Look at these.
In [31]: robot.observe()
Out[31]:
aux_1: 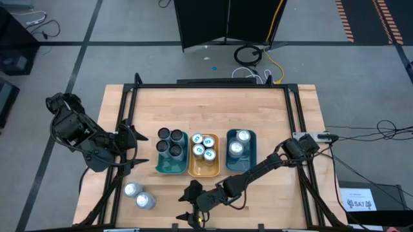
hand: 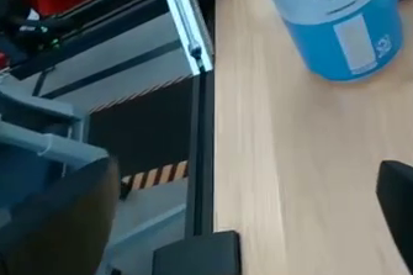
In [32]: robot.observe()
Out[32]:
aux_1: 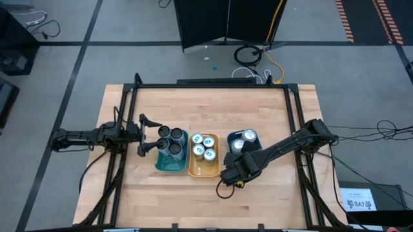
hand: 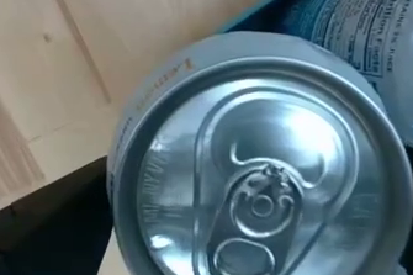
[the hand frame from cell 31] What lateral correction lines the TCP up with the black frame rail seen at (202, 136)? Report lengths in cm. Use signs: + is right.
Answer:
-1.5
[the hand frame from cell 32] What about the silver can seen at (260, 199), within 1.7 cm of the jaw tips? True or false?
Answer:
False
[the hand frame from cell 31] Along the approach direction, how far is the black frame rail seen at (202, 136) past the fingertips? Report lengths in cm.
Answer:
16.9
